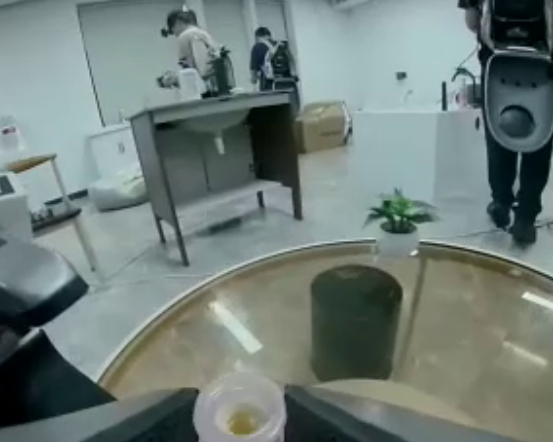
Q1. How far away does the spot at 250,215 sit from the point where this was shot?
1: 1.07 m
2: 2.02 m
A1. 2: 2.02 m

Q2. How far away does the spot at 74,20 sit from the point where this was shot?
1: 1.61 m
2: 0.46 m
3: 3.02 m
4: 0.86 m
A2. 3: 3.02 m

Q3. How far away does the spot at 431,78 sit from the point where this was shot?
1: 2.26 m
2: 4.67 m
3: 9.65 m
A3. 2: 4.67 m

Q4. How far away does the spot at 331,88 sit from the point where this was shot?
1: 19.33 m
2: 12.89 m
3: 5.73 m
4: 8.60 m
A4. 3: 5.73 m

Q5. How far away does the spot at 143,232 sit from the point where this was shot?
1: 1.97 m
2: 1.08 m
A5. 1: 1.97 m

Q6. How far away does the spot at 320,359 sit from the point where this was shot?
1: 0.49 m
2: 0.29 m
3: 0.17 m
A6. 1: 0.49 m

Q7. If I'm looking through this camera, how far away is the spot at 425,63?
1: 9.69 m
2: 6.71 m
3: 3.22 m
4: 4.65 m
A7. 4: 4.65 m

